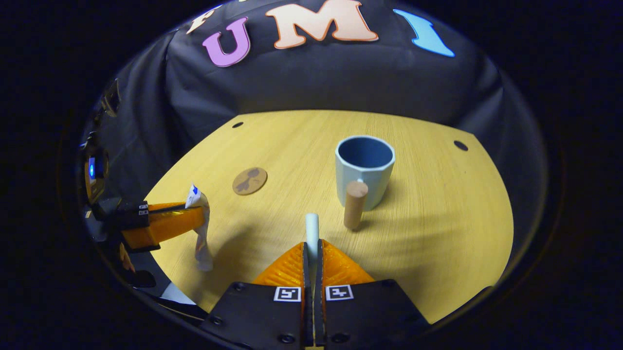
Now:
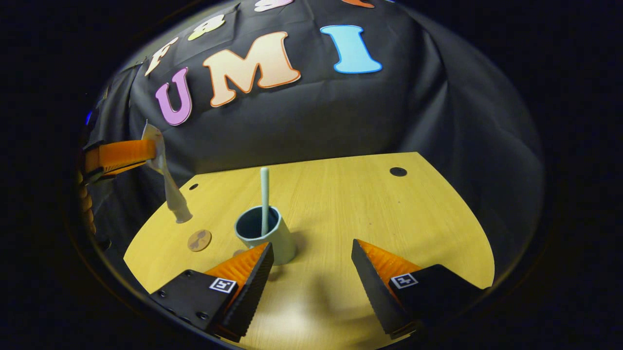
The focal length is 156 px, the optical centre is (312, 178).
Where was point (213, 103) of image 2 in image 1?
[277, 45]
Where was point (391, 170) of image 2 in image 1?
[455, 142]
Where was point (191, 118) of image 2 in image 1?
[247, 59]
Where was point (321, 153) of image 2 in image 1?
[388, 110]
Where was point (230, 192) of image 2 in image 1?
[288, 132]
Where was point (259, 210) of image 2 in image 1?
[361, 140]
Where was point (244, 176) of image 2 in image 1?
[300, 117]
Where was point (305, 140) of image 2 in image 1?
[375, 94]
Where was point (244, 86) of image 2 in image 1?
[316, 34]
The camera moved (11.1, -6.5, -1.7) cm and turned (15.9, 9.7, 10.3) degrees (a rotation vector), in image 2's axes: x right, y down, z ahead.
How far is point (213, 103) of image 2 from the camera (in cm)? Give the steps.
Match in image 1: (277, 45)
Lens distortion: too large to triangulate
Depth ≈ 46.7 cm
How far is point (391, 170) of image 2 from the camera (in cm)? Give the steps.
Match in image 1: (455, 142)
Lens distortion: too large to triangulate
Depth ≈ 43.5 cm
